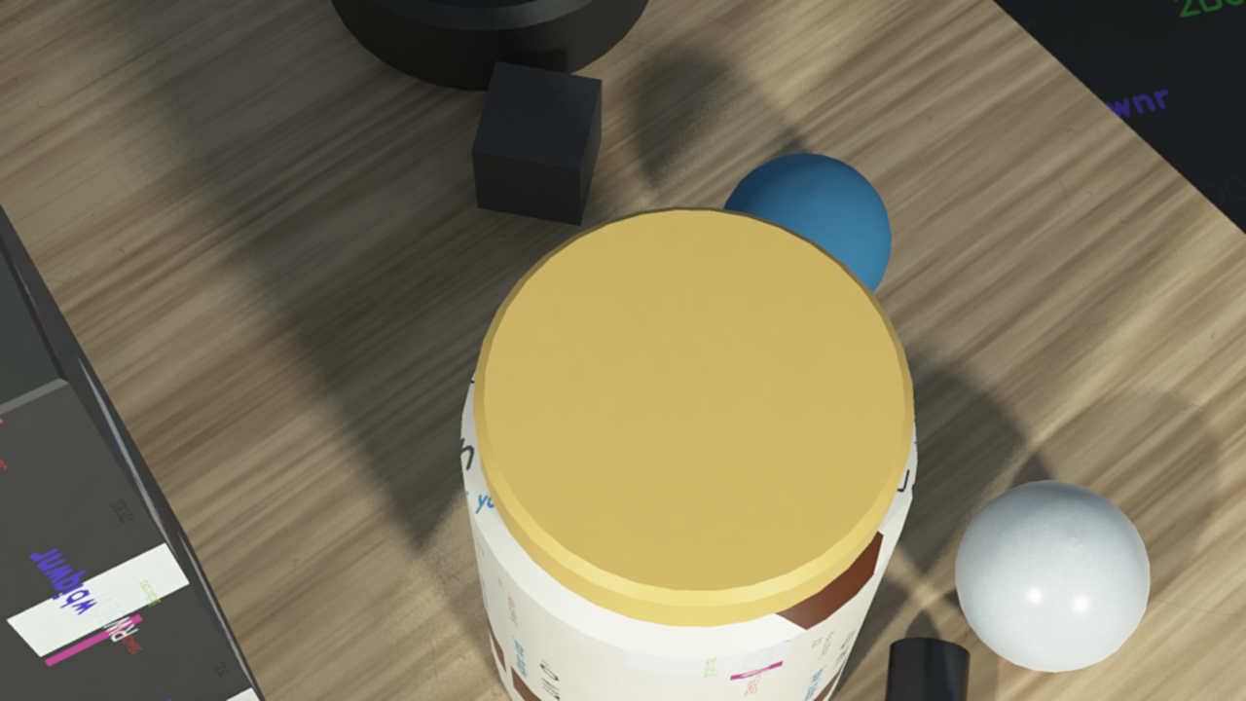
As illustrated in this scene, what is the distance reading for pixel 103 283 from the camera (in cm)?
46.4

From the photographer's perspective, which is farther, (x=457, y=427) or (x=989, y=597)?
(x=457, y=427)

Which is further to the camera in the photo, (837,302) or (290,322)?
(290,322)

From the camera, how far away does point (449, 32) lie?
1.527 feet

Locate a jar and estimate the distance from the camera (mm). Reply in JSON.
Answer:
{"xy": [685, 462], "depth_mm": 310}

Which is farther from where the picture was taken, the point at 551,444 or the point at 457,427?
the point at 457,427

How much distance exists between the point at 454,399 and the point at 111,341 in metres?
0.088

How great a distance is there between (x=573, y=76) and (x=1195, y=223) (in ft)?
0.549

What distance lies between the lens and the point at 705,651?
315 millimetres

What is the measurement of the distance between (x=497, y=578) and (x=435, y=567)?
0.100 metres

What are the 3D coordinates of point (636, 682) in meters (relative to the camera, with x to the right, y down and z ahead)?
(0.002, 0.061, 0.333)

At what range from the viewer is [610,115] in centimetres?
49.0

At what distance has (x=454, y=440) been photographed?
44.6cm

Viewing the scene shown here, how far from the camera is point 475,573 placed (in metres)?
0.431

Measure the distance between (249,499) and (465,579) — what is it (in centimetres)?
5.6

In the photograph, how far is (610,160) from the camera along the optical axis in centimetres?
48.3

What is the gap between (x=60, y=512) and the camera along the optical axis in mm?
264

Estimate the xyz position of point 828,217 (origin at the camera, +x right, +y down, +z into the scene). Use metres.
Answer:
(0.048, -0.031, 0.428)
